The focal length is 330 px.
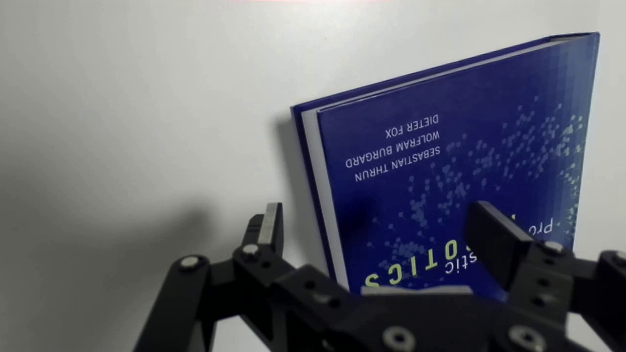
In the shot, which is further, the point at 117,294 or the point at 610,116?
the point at 610,116

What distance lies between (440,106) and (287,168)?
0.099 meters

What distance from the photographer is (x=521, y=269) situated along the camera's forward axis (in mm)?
96

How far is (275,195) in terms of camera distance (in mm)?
215

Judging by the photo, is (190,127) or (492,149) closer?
(190,127)

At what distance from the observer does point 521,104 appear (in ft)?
0.706

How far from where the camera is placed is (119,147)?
0.178m

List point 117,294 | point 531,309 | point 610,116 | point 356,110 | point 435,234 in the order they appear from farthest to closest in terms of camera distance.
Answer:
point 610,116
point 435,234
point 117,294
point 356,110
point 531,309

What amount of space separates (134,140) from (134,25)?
5.8 cm

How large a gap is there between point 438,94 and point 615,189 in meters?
0.280

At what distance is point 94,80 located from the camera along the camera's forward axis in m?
0.166

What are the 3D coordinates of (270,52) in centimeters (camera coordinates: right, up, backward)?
(-2.1, 7.0, -19.0)

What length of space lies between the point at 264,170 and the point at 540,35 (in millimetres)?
227

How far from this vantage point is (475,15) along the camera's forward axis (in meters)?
0.226

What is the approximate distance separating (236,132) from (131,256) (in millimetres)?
96

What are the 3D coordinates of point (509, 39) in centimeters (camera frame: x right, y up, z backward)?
(14.5, 9.8, -24.0)

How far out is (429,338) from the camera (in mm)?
74

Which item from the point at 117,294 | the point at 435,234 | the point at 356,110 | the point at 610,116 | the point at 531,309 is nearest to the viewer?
the point at 531,309

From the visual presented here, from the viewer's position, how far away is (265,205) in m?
0.215

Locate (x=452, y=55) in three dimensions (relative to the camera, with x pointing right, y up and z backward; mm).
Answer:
(98, 82, -228)

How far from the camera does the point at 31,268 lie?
0.181 m

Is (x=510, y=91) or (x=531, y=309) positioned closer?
(x=531, y=309)

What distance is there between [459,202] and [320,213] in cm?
9.3
